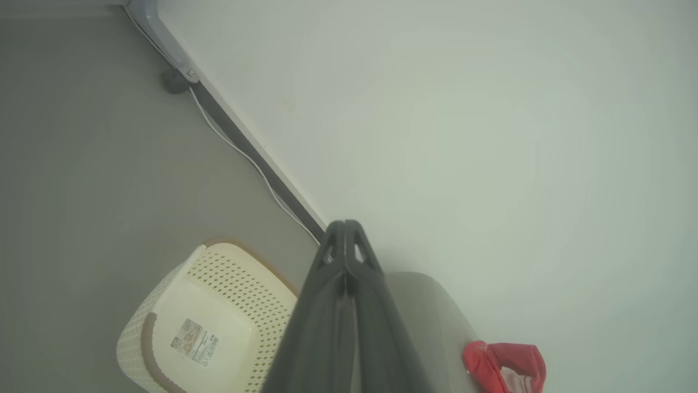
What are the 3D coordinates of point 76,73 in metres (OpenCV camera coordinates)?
(-0.536, -0.264, 0.485)

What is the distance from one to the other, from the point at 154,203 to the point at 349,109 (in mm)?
495

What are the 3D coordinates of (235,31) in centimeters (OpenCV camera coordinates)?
(-27.9, -42.7, 63.0)

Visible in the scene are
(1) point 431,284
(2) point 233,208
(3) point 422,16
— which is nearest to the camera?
(3) point 422,16

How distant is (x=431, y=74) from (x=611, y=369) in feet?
5.133

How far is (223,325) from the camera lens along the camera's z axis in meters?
0.537

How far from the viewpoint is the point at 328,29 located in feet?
1.964

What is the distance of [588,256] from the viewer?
2.686 feet

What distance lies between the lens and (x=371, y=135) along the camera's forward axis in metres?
0.727

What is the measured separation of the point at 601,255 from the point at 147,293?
1.195 metres

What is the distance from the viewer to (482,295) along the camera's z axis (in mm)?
1012

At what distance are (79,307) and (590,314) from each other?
1458 mm

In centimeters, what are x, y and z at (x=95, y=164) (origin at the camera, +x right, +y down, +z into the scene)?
(-46.0, -8.0, 45.8)

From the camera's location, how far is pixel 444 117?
0.670 metres

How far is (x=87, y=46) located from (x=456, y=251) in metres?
1.107

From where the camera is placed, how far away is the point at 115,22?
596mm

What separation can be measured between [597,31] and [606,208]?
0.469m

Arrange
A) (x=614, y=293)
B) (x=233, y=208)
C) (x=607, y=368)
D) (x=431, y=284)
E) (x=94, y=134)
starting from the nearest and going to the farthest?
(x=94, y=134), (x=233, y=208), (x=431, y=284), (x=614, y=293), (x=607, y=368)

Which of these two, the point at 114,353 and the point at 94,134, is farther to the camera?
the point at 94,134

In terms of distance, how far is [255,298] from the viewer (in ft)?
1.812

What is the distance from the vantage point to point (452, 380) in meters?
0.553

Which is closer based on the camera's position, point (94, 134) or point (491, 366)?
point (94, 134)

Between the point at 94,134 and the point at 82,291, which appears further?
the point at 94,134
